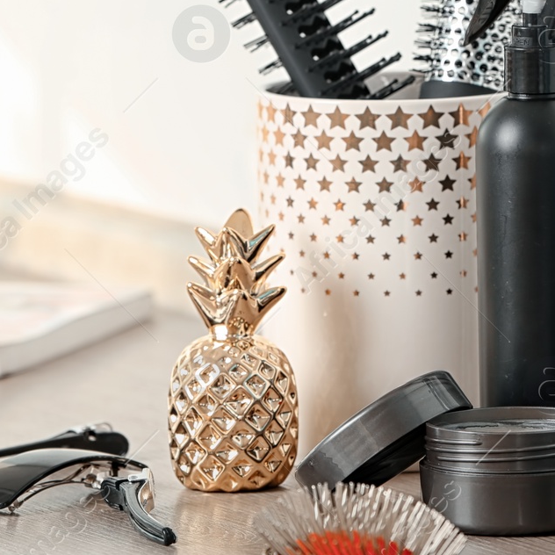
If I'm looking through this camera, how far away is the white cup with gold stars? The distance from the camera to the white cup with gold stars is 87.1 centimetres.
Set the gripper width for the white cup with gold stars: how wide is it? The width of the white cup with gold stars is 8.3 centimetres.
